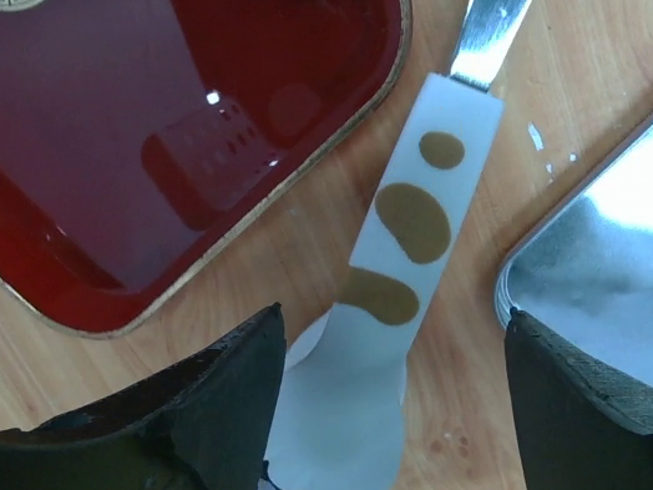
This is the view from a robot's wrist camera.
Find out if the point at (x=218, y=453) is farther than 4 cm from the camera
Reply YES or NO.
YES
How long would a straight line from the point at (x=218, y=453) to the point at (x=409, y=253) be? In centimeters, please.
6.6
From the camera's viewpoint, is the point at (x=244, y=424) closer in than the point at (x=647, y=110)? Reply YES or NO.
YES
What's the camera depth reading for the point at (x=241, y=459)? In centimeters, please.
10.8
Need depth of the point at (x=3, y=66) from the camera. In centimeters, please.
19.2
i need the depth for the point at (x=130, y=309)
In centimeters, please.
20.4
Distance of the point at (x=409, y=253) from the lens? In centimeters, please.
13.6
